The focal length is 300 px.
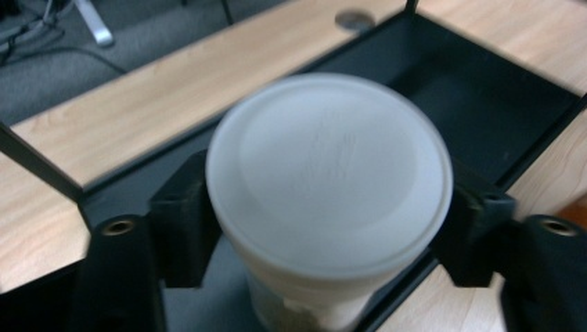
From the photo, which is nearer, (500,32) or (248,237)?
(248,237)

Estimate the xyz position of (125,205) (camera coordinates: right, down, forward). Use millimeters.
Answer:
(-123, 28, 218)

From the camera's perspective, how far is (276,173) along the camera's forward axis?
72mm

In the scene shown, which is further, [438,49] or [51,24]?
[51,24]

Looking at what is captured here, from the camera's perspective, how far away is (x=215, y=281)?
186 millimetres

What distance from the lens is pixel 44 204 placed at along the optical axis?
22.9 cm

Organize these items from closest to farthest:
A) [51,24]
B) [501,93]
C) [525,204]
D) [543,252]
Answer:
[543,252]
[525,204]
[501,93]
[51,24]

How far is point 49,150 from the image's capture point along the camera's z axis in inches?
10.13

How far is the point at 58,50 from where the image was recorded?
176.9 centimetres

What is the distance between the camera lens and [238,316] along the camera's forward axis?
0.571ft

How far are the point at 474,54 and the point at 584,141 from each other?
12.7 cm

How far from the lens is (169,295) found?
181mm

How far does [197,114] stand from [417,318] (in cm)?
23.6

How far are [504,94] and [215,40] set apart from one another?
30.4 centimetres

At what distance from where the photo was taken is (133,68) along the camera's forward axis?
166.0 centimetres

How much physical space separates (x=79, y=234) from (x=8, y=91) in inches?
76.06

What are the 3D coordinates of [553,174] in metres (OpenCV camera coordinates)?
(0.196, 0.006, 0.225)
